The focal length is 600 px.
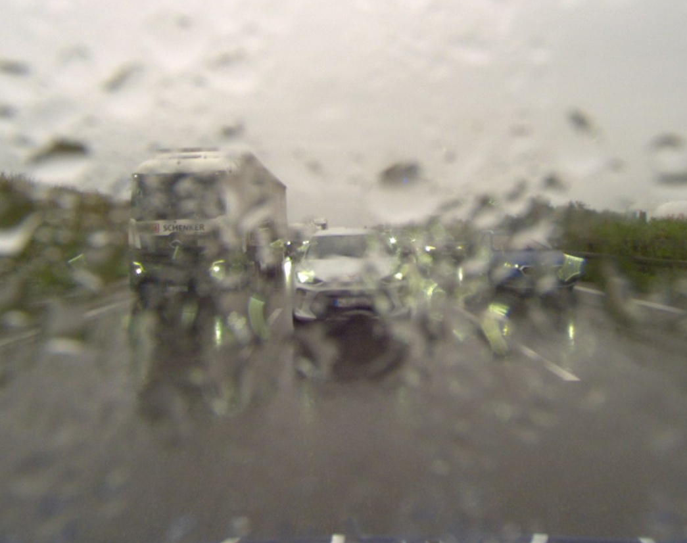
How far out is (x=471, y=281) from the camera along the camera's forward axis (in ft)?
54.0

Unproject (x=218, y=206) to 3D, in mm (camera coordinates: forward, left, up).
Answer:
(14358, 3028, 1586)

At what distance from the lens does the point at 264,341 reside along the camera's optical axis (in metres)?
9.36

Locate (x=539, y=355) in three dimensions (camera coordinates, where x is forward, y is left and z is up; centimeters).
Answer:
(773, -249, -106)

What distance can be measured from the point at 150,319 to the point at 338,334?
4.60 m

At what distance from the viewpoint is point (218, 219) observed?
14245mm

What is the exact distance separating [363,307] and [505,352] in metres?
2.23

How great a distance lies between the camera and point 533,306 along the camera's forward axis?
519 inches

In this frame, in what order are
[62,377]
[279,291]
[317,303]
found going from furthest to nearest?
[279,291] → [317,303] → [62,377]

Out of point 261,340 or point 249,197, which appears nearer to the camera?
point 261,340

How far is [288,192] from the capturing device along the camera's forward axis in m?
30.3

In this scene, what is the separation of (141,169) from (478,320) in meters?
8.83

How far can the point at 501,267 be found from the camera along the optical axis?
13637 mm

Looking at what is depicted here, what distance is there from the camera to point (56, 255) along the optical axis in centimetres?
2653

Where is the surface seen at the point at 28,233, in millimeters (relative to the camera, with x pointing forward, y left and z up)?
(27279, 14455, 1784)

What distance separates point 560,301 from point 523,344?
17.2ft

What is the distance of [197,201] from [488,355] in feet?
34.9

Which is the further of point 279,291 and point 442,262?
point 442,262

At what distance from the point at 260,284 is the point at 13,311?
6.90 meters

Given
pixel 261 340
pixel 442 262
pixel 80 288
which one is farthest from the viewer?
pixel 442 262

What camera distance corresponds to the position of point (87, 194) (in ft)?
134

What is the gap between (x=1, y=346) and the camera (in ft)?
31.2

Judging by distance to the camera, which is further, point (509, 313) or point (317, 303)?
point (509, 313)
